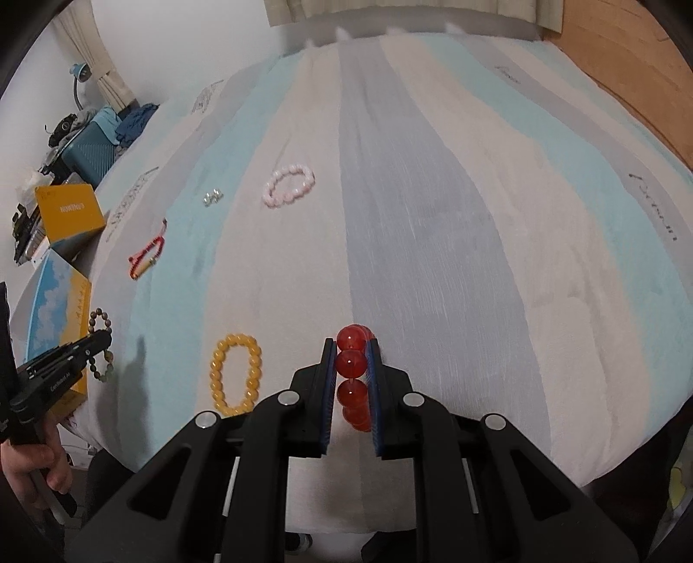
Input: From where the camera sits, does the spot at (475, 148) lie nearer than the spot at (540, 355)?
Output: No
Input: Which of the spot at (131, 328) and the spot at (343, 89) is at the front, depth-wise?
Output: Going with the spot at (131, 328).
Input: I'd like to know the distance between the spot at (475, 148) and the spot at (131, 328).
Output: Looks like 515mm.
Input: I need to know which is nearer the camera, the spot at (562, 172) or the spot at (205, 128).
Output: The spot at (562, 172) sits closer.
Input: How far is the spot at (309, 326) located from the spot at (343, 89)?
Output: It comes to 563mm.
